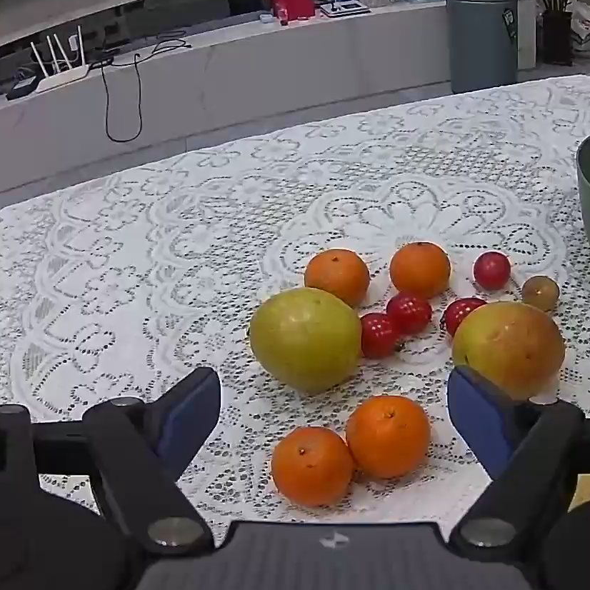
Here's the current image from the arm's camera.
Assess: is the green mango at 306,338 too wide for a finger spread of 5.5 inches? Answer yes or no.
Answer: no
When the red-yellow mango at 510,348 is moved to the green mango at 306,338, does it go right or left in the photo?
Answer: left
